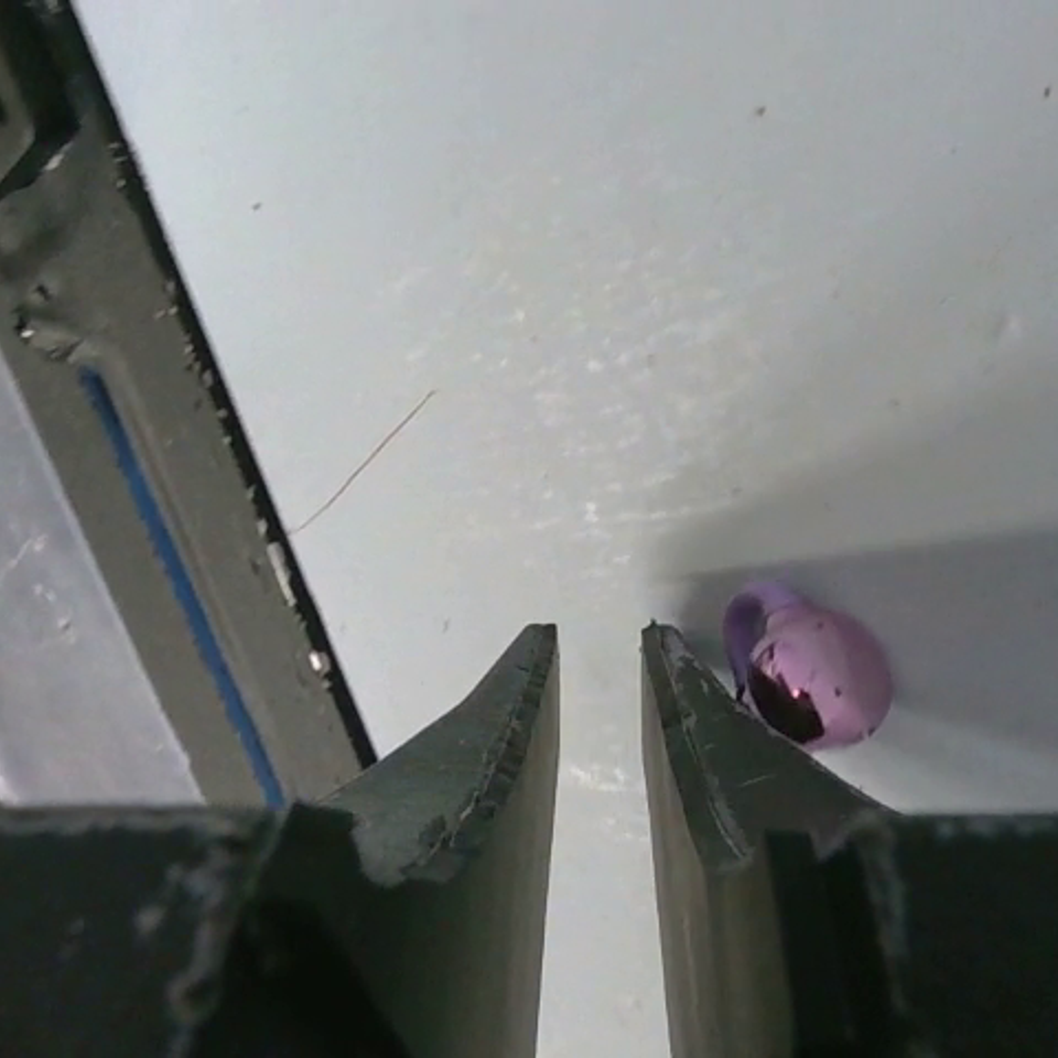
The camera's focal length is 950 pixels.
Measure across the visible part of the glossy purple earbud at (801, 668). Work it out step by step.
True size ≈ 2.7 cm
Endpoints: (724, 625), (884, 714)
Size in pixels = √((884 − 724)² + (714 − 625)²) = 183 px
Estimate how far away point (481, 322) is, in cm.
15.2
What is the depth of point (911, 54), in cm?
9.5
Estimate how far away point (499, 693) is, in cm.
10.9
